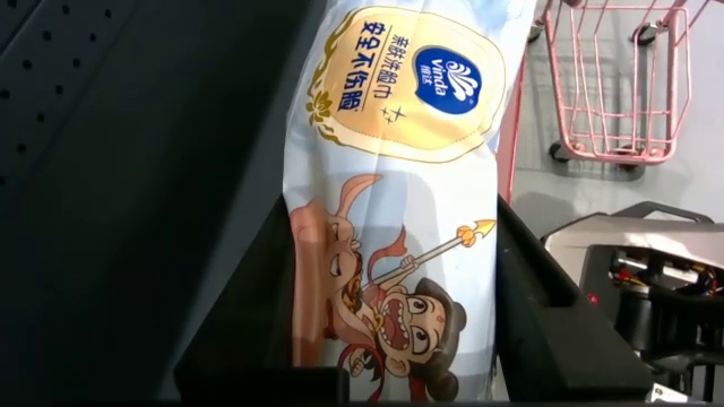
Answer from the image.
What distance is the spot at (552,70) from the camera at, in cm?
117.5 cm
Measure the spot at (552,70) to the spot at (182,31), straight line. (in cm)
121.0 cm
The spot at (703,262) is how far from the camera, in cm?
78.6 cm
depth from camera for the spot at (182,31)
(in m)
0.281 m
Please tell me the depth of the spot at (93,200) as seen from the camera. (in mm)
238 mm
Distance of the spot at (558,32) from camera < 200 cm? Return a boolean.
true
